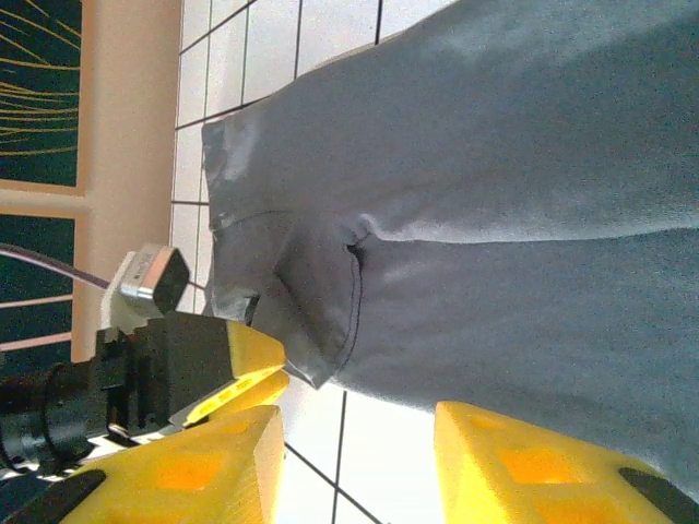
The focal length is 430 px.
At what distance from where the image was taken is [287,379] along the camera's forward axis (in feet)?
0.990

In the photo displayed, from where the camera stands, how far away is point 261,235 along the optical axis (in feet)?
1.280

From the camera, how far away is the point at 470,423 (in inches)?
3.10

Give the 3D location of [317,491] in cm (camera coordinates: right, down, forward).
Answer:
(-2.5, 17.4, 33.2)

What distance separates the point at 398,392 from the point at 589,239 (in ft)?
0.436

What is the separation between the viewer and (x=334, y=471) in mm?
315

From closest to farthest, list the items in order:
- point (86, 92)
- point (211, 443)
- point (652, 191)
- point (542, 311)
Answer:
point (211, 443), point (652, 191), point (542, 311), point (86, 92)

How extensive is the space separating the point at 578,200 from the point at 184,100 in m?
0.533

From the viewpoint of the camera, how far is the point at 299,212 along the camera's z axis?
34.9 cm

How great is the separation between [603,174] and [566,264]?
1.58 inches

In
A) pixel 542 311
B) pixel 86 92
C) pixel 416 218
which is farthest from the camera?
pixel 86 92

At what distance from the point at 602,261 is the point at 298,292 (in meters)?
0.218

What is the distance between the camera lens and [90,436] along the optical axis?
20.6cm

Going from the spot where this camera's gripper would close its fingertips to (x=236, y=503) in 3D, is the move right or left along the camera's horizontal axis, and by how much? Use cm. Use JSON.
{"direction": "left", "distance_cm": 1.8}

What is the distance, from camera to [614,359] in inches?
6.78

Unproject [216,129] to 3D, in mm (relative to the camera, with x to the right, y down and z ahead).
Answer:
(-137, -142, 444)

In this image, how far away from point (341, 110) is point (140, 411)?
0.230m

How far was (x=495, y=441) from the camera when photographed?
0.071 meters

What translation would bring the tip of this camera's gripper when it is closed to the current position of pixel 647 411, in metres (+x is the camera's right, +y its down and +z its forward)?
(0.112, 0.021, 0.070)

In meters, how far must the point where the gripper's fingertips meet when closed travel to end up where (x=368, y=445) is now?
0.212

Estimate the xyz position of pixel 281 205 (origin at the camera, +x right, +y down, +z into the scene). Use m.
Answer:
(-0.058, -0.052, 0.368)

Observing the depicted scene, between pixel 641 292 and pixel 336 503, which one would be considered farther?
pixel 336 503

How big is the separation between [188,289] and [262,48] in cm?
30.4

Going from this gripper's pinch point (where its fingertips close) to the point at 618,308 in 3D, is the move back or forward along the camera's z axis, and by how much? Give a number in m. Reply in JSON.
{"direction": "forward", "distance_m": 0.079}

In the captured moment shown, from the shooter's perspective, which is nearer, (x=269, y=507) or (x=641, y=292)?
(x=269, y=507)

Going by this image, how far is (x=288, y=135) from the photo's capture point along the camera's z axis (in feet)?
1.176

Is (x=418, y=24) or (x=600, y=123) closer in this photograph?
(x=600, y=123)
